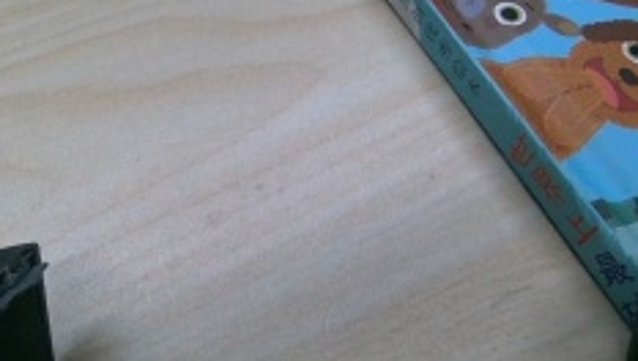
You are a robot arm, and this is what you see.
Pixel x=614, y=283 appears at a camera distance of 10 centimeters.
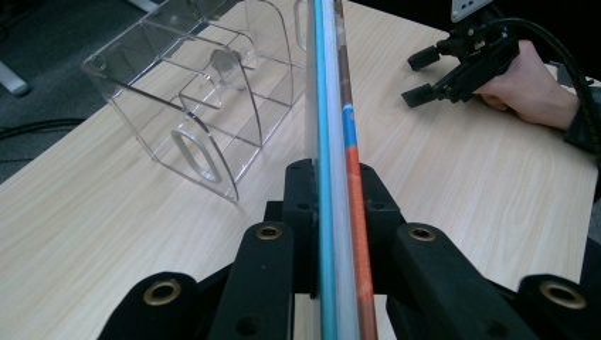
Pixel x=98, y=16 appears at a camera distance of 167 centimeters.
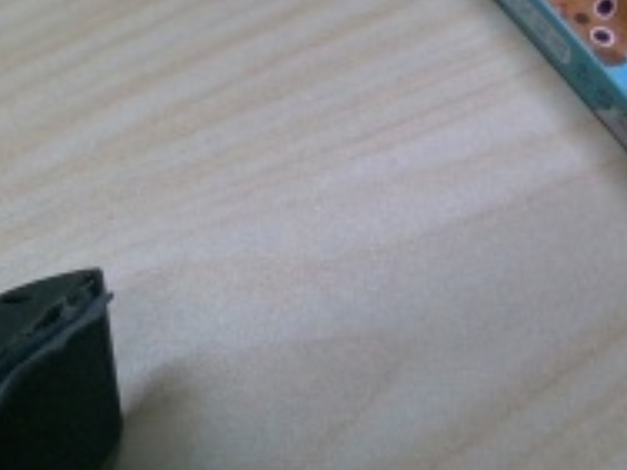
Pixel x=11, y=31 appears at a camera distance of 14 centimeters.
